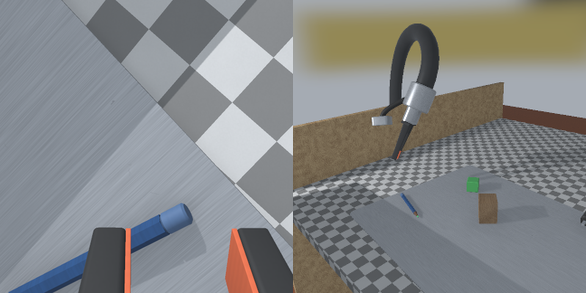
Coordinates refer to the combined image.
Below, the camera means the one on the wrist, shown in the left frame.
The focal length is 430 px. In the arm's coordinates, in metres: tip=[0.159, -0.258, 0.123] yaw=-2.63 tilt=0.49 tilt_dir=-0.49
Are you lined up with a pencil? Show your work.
Pencil: pixel (138, 241)
Where the gripper would land: (220, 180)
Gap right in the image: about -0.035 m
Gap up in the image: about -0.029 m
Image right, in the arm's axes = (cos(yaw), sin(yaw)) = (cos(-2.63), sin(-2.63)) = (-0.872, -0.490)
Image up, in the arm's axes = (-sin(yaw), cos(yaw)) = (0.490, -0.872)
Move = gap right * image right + gap up * image up = -0.035 * (-0.872, -0.490) + (-0.029) * (0.490, -0.872) = (0.016, 0.042) m
New position = tip + move = (0.159, -0.258) + (0.016, 0.042) = (0.175, -0.216) m
Length of the move = sqrt(0.016^2 + 0.042^2) = 0.045 m
Lined up (within 0.02 m)? 0.045 >= 0.02, so no
